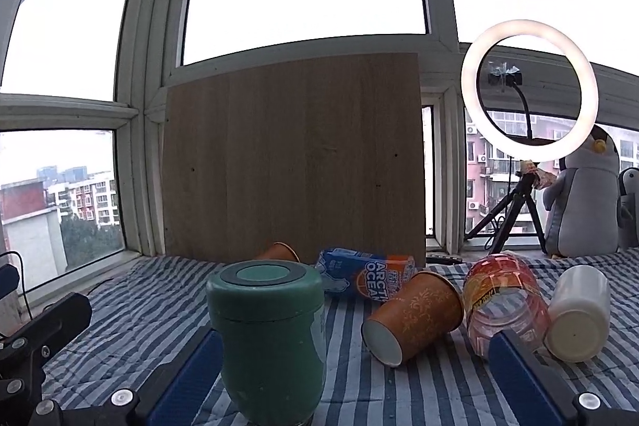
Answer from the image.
<question>Straight-line distance, the orange paper cup at 426,307 to the white cup at 580,305? Report lengths in inches.</question>
<answer>5.8 inches</answer>
<question>Which is the far one, the white cup at 580,305 or the wooden board at 302,154?</question>
<answer>The wooden board</answer>
<question>Would the orange paper cup at 426,307 go between two walls 4 inches apart? Yes or no?</question>
<answer>Yes</answer>
<question>Which lies at the greater depth: the green cup at 264,305 or the orange paper cup at 426,307?</question>
<answer>The orange paper cup</answer>
<question>what is distance between the wooden board at 302,154 and the green cup at 264,305
Report lengths in inches.</question>
<answer>17.8 inches</answer>
